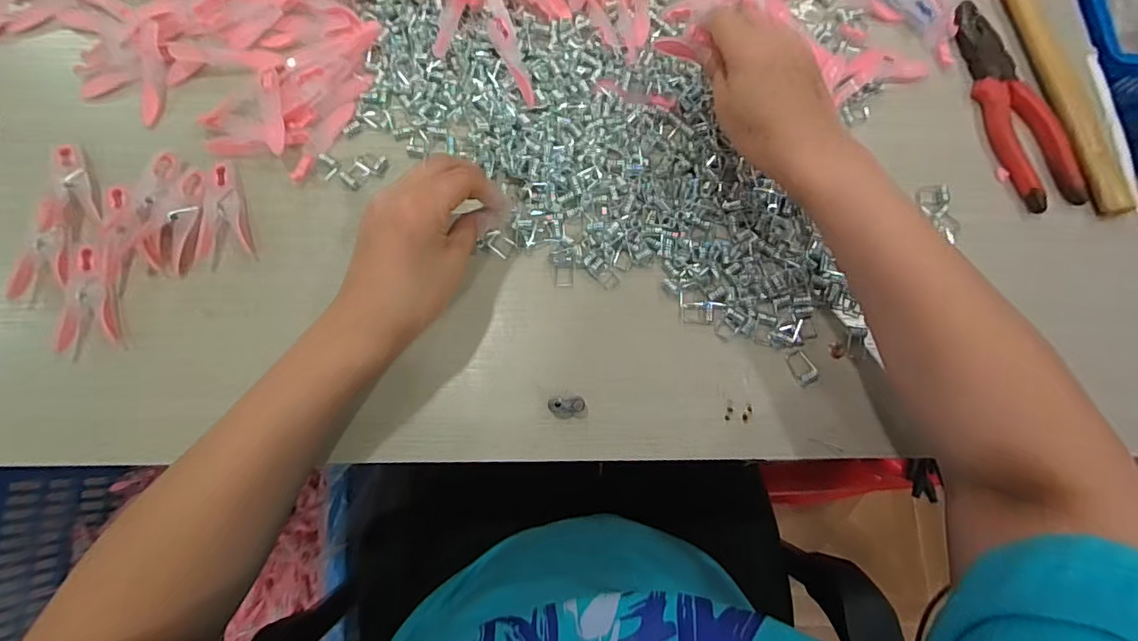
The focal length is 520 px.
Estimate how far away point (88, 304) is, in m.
0.345
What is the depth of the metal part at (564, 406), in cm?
35.0
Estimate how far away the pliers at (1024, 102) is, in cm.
43.0
